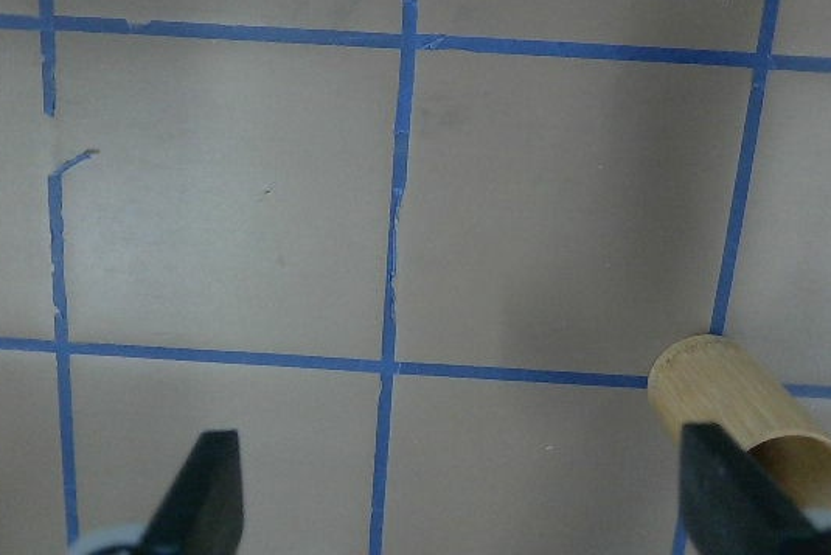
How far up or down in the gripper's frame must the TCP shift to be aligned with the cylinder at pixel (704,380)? 10.7 cm down
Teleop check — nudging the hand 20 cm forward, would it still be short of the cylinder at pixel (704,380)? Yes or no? yes
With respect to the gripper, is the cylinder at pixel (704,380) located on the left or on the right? right
